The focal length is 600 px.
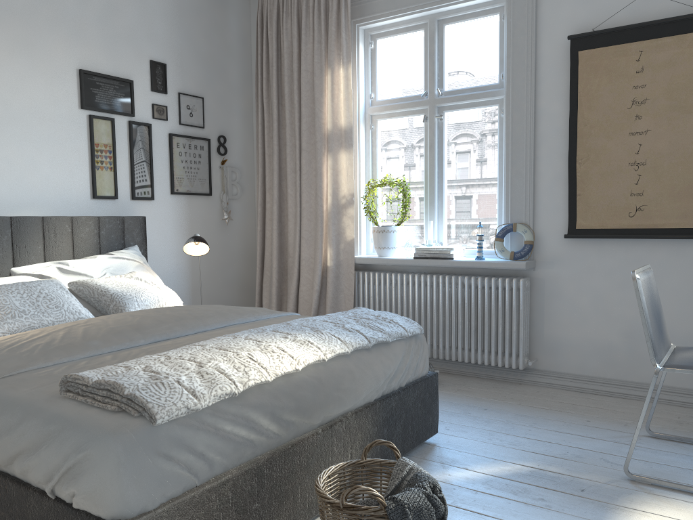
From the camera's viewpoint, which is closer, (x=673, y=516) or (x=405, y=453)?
(x=673, y=516)

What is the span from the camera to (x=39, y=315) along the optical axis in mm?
2519

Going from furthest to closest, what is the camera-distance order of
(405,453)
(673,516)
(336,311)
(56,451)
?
(336,311) > (405,453) > (673,516) > (56,451)

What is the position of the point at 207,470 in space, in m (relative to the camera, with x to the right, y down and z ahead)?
(-0.36, 0.52, 1.57)

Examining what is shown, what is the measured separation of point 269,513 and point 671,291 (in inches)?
98.9

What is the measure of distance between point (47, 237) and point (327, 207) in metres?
1.78

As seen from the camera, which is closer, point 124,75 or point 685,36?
point 685,36

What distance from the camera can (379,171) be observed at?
4.31m

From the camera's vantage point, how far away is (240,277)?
474cm

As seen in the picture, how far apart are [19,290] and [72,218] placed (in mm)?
902

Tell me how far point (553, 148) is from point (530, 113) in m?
0.25

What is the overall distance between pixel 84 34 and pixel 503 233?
277cm

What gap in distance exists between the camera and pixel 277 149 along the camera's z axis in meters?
4.32

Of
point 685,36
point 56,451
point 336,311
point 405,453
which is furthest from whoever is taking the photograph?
point 336,311

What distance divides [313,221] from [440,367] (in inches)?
52.6

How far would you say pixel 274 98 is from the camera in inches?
169

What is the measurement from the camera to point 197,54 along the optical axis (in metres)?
4.31

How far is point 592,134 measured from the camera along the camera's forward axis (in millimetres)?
3337

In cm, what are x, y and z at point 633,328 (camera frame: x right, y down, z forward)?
(159, 32, 333)

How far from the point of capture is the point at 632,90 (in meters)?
3.20

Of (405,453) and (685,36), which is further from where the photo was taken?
(685,36)

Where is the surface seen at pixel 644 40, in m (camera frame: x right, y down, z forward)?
(1.57, -1.21, 3.15)

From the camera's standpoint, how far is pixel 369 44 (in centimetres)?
425
